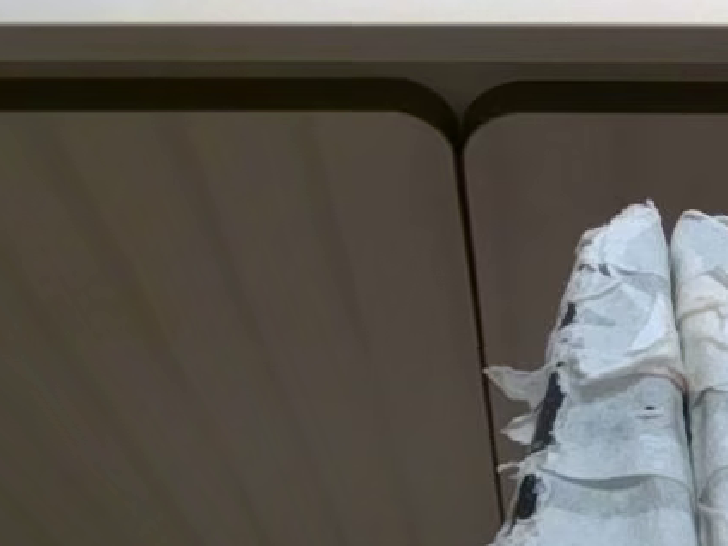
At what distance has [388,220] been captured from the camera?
0.431 meters

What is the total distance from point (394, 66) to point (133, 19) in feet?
0.271

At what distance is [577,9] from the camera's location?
34.9 cm

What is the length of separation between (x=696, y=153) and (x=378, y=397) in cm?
22.0

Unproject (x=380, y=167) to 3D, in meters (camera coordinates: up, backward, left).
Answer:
(0.038, -0.408, -0.007)

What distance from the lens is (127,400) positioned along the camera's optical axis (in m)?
0.571

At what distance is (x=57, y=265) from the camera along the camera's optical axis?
0.481 metres

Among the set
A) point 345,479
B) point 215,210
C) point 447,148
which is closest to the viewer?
point 447,148

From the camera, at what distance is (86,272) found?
1.585 ft

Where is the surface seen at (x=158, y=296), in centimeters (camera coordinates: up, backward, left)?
(-1.0, -49.1, 8.3)

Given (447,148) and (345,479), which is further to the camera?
(345,479)

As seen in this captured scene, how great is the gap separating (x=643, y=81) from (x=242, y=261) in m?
0.180

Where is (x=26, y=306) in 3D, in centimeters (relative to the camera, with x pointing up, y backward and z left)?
(-1.5, -51.1, 14.1)

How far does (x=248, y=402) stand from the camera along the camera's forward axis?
55.9 cm

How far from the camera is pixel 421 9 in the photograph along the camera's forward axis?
14.12 inches

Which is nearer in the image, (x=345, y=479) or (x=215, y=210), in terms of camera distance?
(x=215, y=210)

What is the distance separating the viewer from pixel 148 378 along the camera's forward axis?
0.550 m

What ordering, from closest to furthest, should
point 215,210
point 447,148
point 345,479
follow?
point 447,148 < point 215,210 < point 345,479

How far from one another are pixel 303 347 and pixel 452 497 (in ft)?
0.545

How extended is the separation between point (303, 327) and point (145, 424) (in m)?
0.135

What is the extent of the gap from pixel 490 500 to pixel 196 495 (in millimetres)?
167

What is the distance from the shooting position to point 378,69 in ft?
1.253
